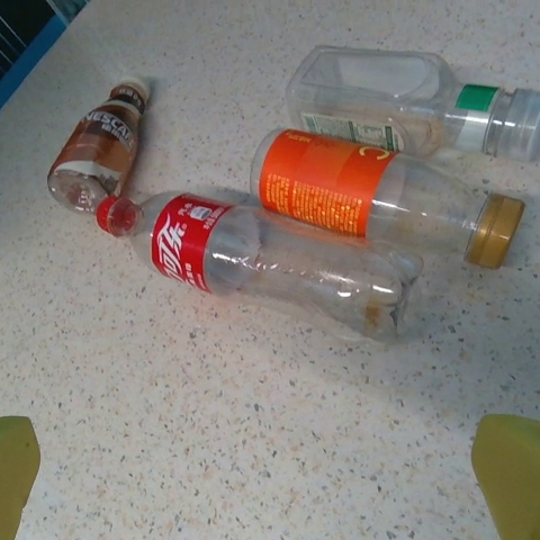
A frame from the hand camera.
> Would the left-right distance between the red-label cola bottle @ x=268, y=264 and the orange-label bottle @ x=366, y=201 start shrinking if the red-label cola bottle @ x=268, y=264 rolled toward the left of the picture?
no
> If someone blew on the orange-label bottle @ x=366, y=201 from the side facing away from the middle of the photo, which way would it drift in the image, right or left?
left
